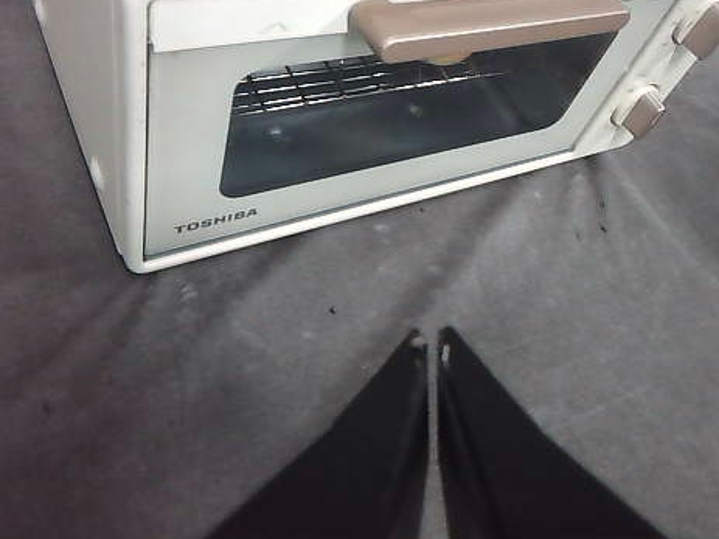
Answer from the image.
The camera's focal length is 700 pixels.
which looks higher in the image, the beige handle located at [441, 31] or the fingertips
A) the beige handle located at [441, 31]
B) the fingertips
A)

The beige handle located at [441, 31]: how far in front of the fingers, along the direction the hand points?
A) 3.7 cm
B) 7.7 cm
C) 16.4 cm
C)

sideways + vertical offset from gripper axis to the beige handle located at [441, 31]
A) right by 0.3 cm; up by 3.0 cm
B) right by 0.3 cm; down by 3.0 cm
A)

